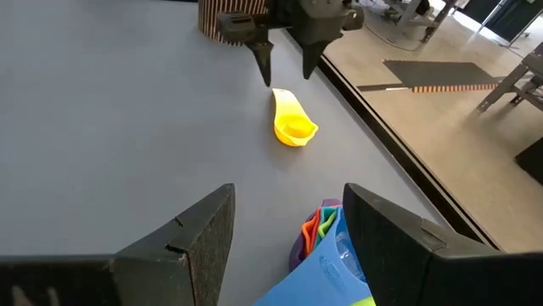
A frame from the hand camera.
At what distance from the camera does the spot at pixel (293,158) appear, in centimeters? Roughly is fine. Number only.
35

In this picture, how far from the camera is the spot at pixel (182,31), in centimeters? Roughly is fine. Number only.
49

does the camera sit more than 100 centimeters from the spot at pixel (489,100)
yes

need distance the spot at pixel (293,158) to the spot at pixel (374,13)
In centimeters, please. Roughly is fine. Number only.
381

